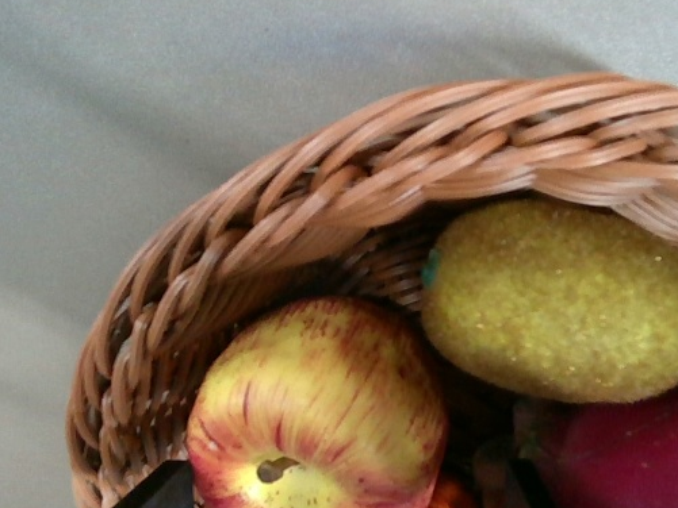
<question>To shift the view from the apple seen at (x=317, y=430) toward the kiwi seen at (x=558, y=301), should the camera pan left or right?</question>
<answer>right</answer>
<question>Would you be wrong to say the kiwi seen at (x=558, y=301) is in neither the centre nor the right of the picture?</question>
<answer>yes</answer>
